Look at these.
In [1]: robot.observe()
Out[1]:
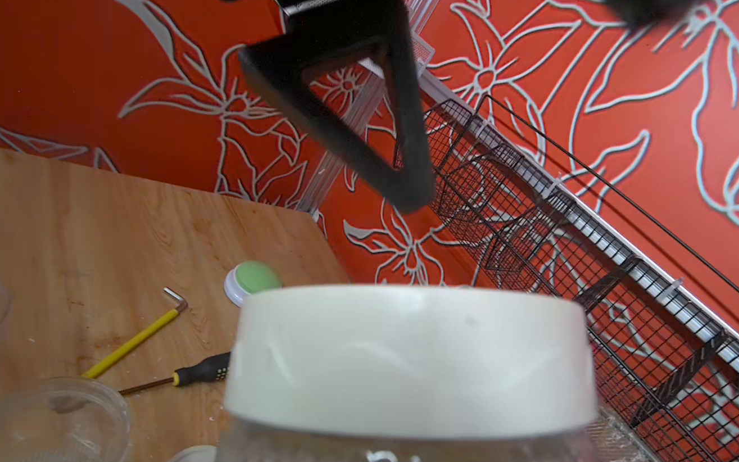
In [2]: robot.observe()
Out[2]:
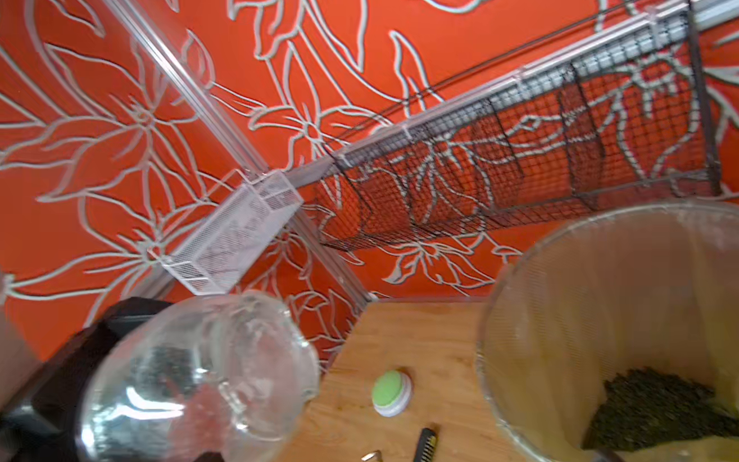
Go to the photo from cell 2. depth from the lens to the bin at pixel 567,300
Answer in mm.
414 mm.
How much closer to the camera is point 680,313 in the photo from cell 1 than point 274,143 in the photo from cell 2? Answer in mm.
465 mm.
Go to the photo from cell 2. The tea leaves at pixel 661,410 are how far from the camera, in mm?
417 mm.
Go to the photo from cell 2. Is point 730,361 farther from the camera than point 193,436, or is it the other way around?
Point 730,361.
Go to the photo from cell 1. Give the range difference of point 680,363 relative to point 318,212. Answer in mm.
-553 mm.
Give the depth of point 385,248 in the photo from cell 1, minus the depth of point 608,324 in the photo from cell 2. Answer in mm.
369 mm.
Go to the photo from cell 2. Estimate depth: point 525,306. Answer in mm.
390 mm.
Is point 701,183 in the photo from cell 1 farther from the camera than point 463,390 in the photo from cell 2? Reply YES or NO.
NO.
